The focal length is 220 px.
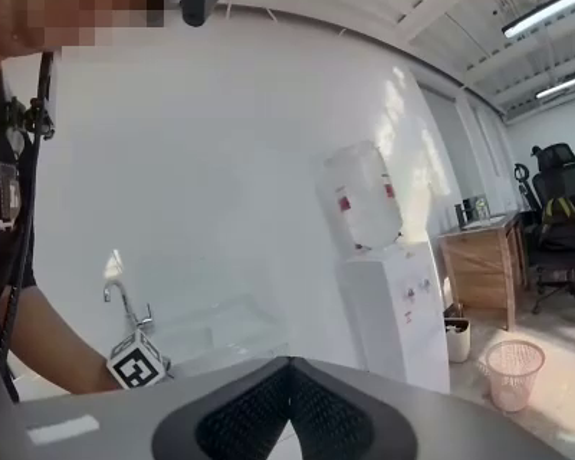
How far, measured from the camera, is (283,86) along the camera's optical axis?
4.213 feet

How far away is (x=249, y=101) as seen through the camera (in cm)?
117.3

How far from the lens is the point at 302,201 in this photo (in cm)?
117.6

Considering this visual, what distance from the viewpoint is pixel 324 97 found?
139.7 cm

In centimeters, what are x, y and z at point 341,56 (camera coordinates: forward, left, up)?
(158.8, -44.3, 148.9)

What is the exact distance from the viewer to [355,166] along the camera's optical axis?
89.1cm

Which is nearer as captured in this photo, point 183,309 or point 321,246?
point 183,309

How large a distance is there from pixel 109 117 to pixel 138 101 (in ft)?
0.549

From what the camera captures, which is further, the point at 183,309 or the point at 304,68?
the point at 304,68

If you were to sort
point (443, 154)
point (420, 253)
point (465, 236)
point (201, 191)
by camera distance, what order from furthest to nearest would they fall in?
point (443, 154), point (465, 236), point (201, 191), point (420, 253)

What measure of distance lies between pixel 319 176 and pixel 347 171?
13.97 inches

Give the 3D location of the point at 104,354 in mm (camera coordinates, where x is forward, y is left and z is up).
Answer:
(686, 799, -514)

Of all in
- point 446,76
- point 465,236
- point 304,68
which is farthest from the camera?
point 446,76

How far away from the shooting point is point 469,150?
2.749 metres

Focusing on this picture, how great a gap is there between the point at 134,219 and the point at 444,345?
1.543m

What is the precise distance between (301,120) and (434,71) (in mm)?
2724

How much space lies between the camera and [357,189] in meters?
0.891

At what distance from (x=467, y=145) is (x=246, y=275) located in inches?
151.46

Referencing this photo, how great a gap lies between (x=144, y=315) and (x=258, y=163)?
2.966 ft

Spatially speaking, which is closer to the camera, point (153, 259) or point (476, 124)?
point (153, 259)

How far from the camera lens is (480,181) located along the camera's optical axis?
2744 millimetres

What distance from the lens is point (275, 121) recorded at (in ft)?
3.970

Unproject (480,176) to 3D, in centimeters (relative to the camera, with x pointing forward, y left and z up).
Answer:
(278.6, -309.7, 94.5)
